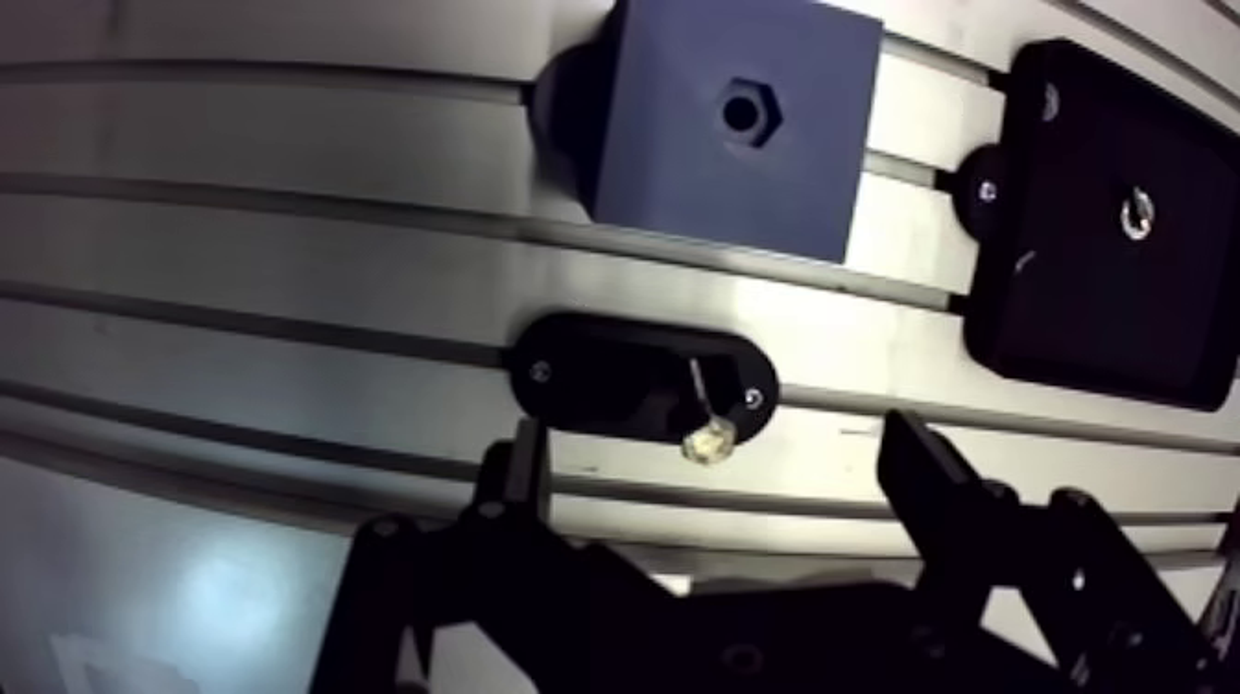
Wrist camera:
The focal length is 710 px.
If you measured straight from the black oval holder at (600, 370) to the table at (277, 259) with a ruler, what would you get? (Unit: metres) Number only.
0.132
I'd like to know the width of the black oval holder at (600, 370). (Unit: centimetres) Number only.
4.5
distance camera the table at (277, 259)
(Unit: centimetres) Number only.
25.4
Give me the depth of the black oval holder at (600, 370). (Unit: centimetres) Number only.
26.4
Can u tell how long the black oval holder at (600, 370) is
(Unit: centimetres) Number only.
10.5
